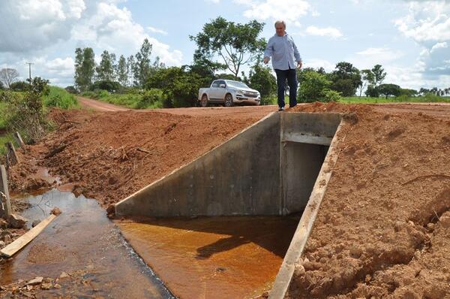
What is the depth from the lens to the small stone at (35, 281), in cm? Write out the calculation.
Edges: (26, 283), (43, 279)
True size across the line of sight ≈ 25.2 cm
Size in pixels = √((43 - 26)² + (283 - 279)²) = 17 px
Focal length ≈ 410 px
Depth = focal length · true size / size in pixels = 410 · 25.2 / 17 = 607.8 cm
